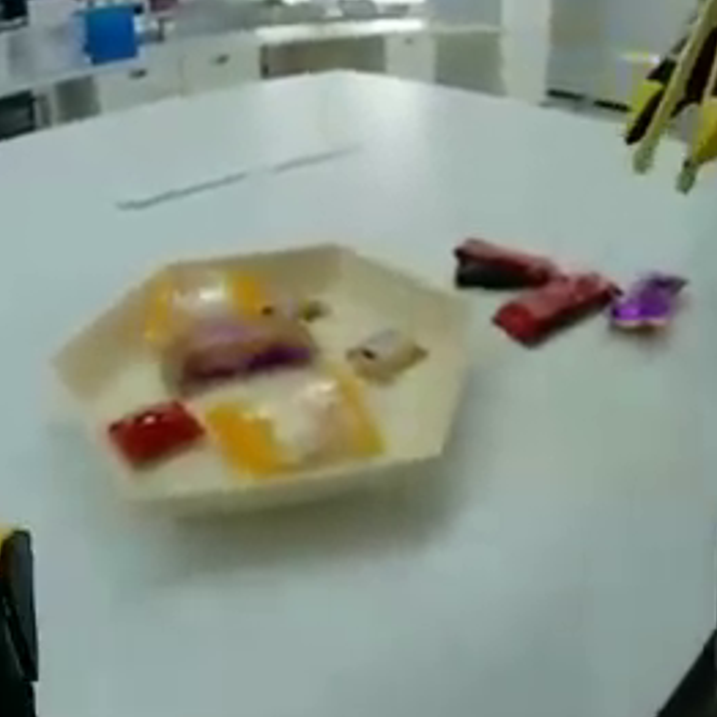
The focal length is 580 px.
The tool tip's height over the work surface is 88 mm.
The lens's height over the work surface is 192 mm.
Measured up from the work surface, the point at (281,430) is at 24 mm.
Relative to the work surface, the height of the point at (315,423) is 26 mm.
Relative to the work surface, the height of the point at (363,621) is 0 mm.
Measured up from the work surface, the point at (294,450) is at 20 mm.
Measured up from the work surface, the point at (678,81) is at 151 mm.
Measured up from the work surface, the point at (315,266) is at 23 mm.
